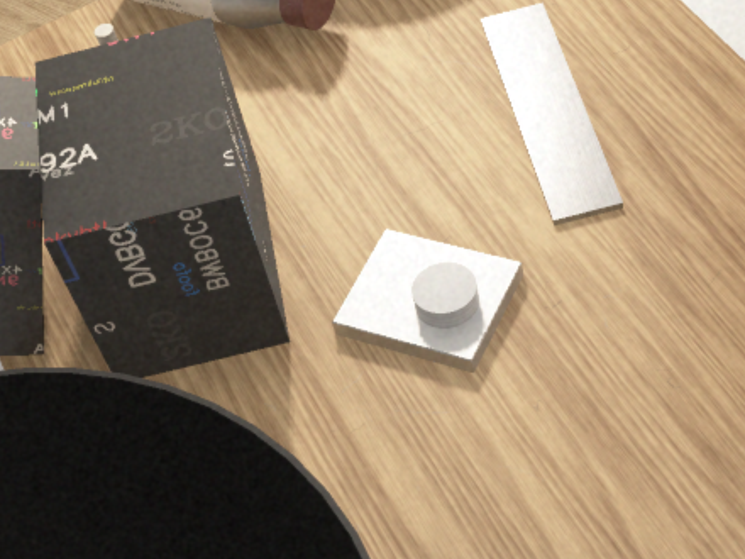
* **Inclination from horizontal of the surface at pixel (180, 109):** 0 deg
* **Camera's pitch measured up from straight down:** 41 deg
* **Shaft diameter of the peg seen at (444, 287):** 2.6 cm
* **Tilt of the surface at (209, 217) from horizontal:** 90 deg
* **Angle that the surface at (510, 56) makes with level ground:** 0 deg
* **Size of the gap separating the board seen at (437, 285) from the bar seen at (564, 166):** 2.8 cm
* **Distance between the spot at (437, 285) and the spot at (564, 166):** 8.9 cm
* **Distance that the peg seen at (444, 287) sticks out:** 1.0 cm
